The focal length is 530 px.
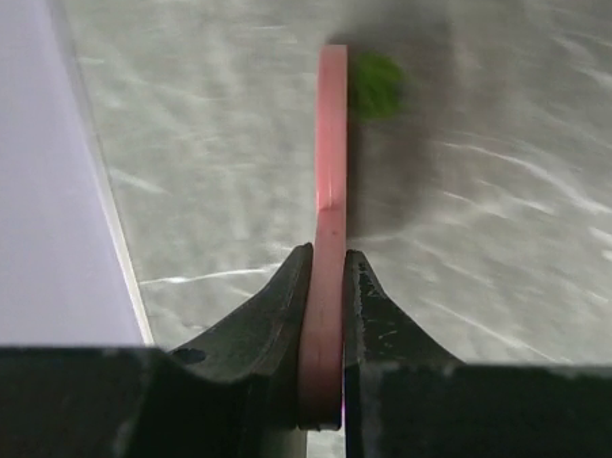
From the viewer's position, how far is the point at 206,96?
0.32m

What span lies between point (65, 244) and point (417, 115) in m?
0.31

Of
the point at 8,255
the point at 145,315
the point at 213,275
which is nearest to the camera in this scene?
the point at 213,275

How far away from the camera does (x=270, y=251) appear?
0.33 m

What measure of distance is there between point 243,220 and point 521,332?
174 mm

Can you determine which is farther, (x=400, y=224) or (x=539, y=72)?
(x=400, y=224)

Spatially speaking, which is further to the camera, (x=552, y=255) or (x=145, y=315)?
(x=145, y=315)

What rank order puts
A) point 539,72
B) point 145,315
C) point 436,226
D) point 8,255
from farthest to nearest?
1. point 145,315
2. point 8,255
3. point 436,226
4. point 539,72

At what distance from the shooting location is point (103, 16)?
1.147 feet

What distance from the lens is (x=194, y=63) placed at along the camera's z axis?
31.3 cm

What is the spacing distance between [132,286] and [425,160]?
0.29 meters

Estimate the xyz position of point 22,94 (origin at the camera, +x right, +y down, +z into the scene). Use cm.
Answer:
(-20.3, -9.8, 39.4)

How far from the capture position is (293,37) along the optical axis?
0.865 feet

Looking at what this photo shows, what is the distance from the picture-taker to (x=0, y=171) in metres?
0.39

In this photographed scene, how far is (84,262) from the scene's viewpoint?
0.44 metres

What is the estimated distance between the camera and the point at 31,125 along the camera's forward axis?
1.312 feet

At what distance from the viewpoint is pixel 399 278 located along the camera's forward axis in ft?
0.90

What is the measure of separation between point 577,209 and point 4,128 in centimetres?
37.4

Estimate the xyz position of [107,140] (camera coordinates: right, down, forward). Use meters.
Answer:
(-0.142, -0.065, 0.393)

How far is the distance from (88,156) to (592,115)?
356 millimetres

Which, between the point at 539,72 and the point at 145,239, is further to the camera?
the point at 145,239

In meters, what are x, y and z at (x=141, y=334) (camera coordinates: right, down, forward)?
(-0.135, 0.086, 0.458)

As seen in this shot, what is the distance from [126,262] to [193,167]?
5.10 inches
